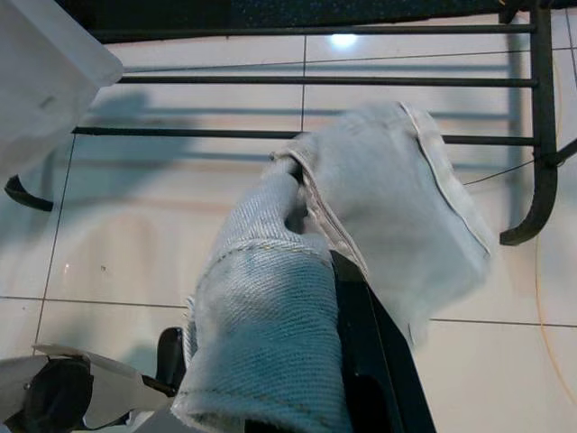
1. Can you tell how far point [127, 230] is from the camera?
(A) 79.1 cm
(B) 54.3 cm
(A) 79.1 cm
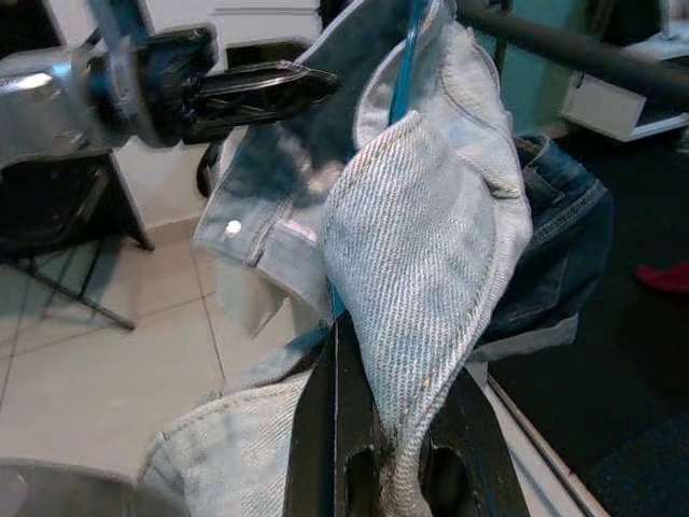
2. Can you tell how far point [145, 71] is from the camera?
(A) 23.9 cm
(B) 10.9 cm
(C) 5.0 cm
(A) 23.9 cm
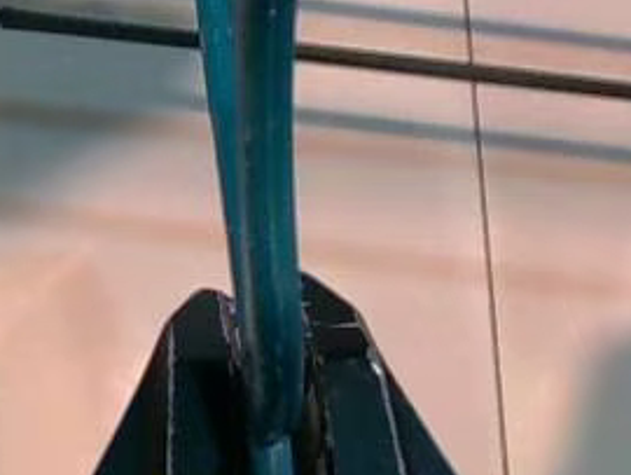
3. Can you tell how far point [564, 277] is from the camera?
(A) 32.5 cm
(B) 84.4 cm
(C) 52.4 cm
(B) 84.4 cm
